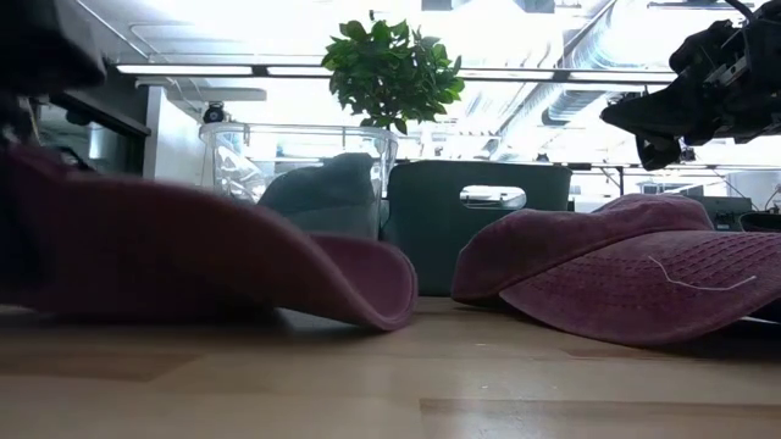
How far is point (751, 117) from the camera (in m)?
0.374
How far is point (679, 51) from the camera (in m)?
0.424
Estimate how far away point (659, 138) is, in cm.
40.9
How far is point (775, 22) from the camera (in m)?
0.389
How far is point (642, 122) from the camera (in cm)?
39.5
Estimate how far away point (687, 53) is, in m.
0.415
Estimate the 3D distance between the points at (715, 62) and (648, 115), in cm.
8.0
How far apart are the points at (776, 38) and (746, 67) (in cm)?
13.2
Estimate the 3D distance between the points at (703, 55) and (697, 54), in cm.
0.7
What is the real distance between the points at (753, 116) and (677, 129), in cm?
6.4
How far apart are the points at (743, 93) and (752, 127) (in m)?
0.091
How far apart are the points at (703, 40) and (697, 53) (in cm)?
1.3
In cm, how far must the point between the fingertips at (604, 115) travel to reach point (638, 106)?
3.0
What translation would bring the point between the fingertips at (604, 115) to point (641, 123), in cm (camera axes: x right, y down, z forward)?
2.8, 1.3, -1.6
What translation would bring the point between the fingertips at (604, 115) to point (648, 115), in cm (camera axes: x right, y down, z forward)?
3.2, 0.5, -2.1
